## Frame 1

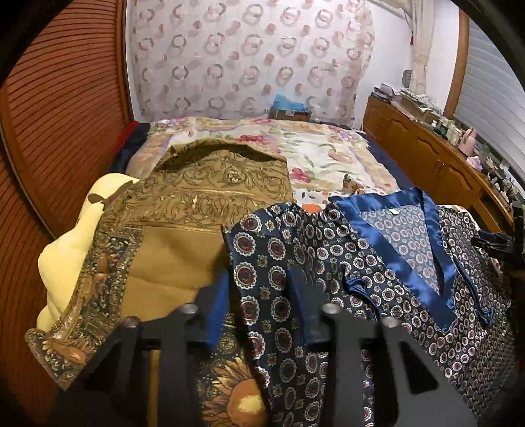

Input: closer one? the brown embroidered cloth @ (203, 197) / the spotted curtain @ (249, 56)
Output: brown embroidered cloth
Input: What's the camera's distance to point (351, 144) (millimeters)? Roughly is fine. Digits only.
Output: 1087
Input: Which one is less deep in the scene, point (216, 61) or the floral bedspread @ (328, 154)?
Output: floral bedspread @ (328, 154)
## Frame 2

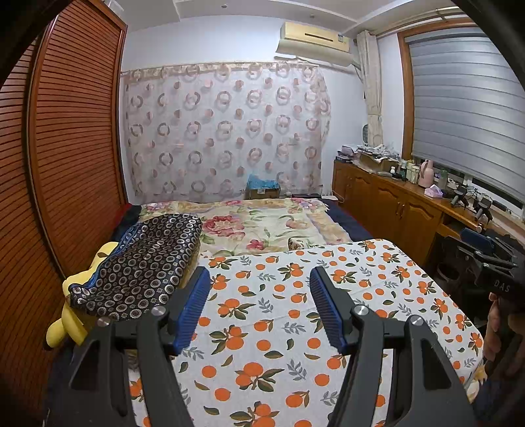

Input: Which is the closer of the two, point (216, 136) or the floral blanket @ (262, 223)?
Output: floral blanket @ (262, 223)
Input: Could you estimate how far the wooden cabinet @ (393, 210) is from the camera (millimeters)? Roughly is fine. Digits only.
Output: 1392
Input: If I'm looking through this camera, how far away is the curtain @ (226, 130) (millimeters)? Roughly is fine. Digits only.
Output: 1906
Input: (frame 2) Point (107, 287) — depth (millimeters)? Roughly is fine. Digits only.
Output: 237
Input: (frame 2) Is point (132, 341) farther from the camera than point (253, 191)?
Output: no
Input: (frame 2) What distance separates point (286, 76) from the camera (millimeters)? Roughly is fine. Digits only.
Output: 1743
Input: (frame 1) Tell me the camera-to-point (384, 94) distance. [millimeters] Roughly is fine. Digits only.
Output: 1457
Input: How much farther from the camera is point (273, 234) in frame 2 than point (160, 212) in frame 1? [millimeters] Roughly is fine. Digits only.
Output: 958
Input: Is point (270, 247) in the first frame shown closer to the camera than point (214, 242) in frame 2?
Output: yes
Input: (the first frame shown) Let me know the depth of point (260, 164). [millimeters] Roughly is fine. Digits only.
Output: 199
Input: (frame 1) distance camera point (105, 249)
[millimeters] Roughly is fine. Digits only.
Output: 133
